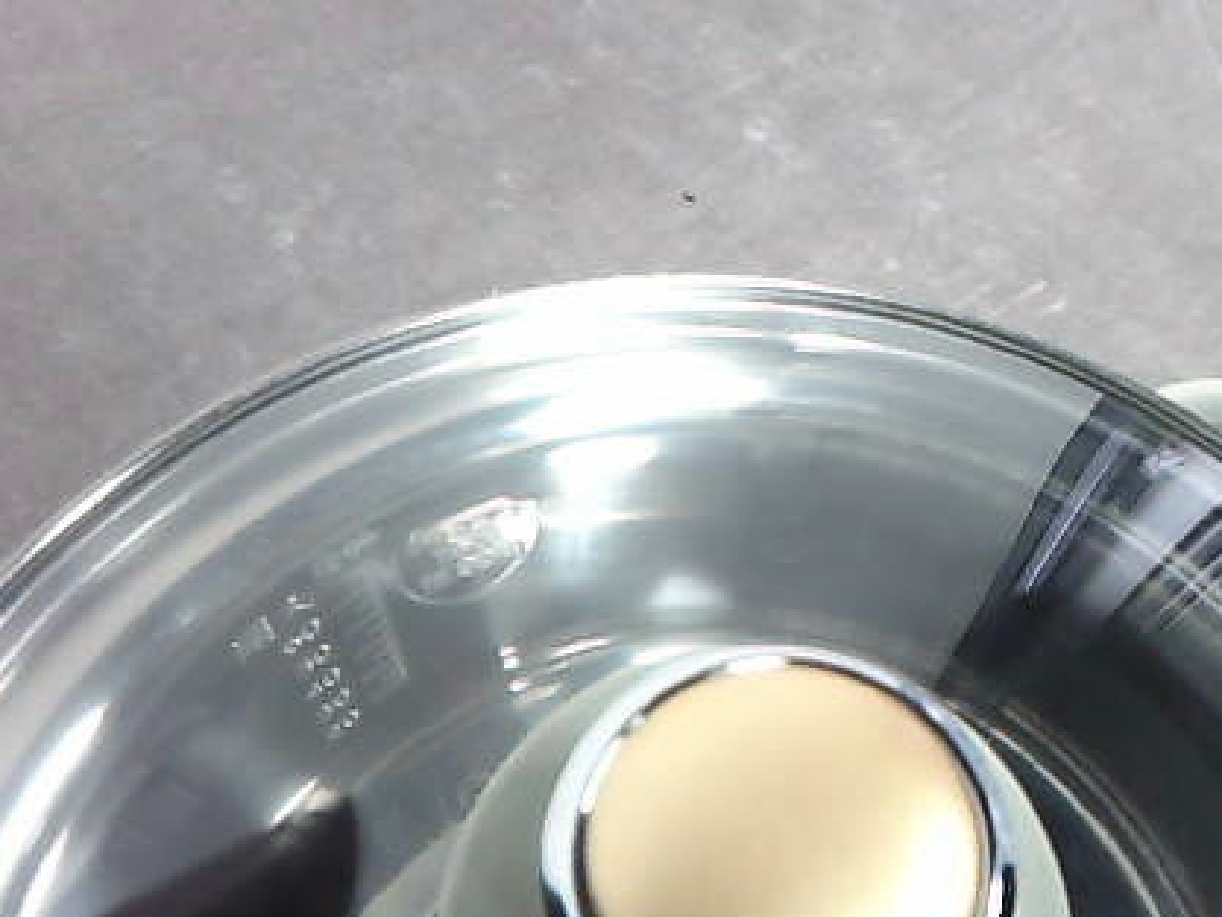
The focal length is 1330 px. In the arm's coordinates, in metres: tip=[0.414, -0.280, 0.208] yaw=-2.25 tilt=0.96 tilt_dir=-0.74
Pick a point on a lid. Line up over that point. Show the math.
Lid: at (514, 502)
Spot straight below the gripper: (804, 842)
Offset right in the picture ~ -0.046 m
Offset up in the picture ~ 0.087 m
Picture right, in the arm's axes = (cos(yaw), sin(yaw)) = (cos(-2.25), sin(-2.25)) = (-0.628, -0.778)
Picture up, in the arm's axes = (-sin(yaw), cos(yaw)) = (0.778, -0.628)
Move = offset right * picture right + offset up * picture up = -0.046 * (-0.628, -0.778) + 0.087 * (0.778, -0.628) = (0.097, -0.019) m
Goal = tip + move = (0.414, -0.280) + (0.097, -0.019) = (0.511, -0.299) m
Distance to move = sqrt(0.097**2 + (-0.019)**2) = 0.099 m
Lined up before moving (within 0.02 m)? 0.099 >= 0.02, so no
